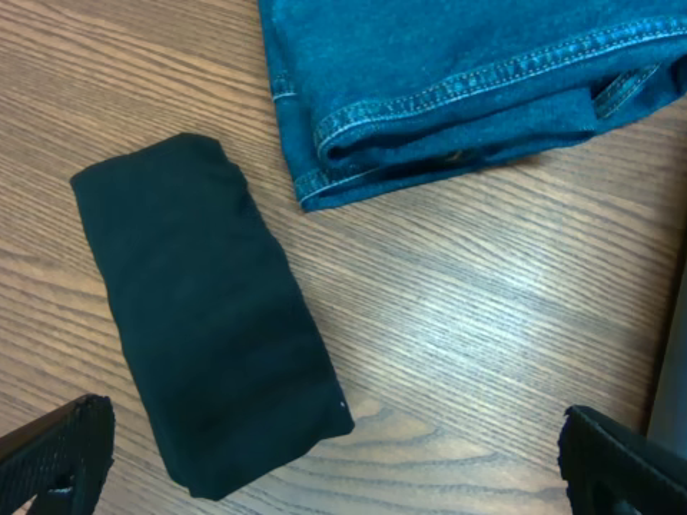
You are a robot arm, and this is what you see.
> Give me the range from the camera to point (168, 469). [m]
~0.238 m
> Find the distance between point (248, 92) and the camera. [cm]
~29.9 cm
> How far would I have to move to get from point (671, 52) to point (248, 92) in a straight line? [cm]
~23.1 cm
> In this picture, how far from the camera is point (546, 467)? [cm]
~25.0 cm
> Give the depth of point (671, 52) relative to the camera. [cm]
~22.0 cm
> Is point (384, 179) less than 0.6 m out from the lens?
Yes
